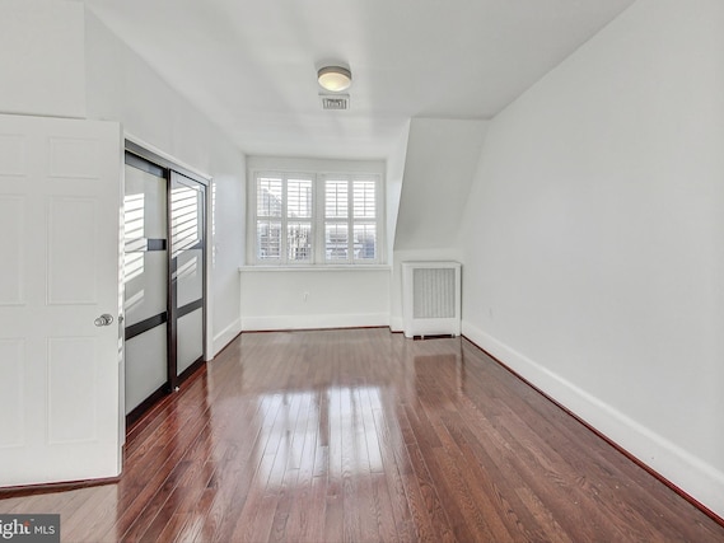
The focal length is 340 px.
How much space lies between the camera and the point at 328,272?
5.06 m

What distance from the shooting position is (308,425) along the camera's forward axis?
236 cm

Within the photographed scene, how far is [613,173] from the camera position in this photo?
200cm

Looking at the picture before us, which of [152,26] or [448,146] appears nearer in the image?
[152,26]

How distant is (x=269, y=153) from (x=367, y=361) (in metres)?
3.23

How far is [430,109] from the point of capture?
3257 mm

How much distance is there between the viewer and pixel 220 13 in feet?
6.40

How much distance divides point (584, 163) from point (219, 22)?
2.46 meters

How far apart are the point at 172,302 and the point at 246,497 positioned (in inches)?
72.0

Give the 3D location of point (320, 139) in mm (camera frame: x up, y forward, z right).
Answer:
(1614, 4180, -497)

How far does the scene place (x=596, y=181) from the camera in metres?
2.14

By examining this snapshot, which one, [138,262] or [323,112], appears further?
[323,112]

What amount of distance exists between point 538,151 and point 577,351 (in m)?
1.61

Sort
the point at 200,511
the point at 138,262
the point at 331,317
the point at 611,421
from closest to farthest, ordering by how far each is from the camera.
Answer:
the point at 200,511
the point at 611,421
the point at 138,262
the point at 331,317

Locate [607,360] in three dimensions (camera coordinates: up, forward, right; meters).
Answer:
(-0.56, 2.06, 1.55)

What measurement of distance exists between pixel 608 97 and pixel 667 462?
208 cm

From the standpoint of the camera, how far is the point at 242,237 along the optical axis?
4.94 m

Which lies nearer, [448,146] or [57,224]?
[57,224]

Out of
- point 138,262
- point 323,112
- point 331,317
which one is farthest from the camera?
point 331,317

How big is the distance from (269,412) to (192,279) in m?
1.60

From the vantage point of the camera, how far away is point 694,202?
1535 millimetres

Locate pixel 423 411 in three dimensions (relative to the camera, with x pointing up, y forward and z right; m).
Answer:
(-1.04, 2.51, 0.46)

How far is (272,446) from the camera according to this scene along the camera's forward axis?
6.95 ft
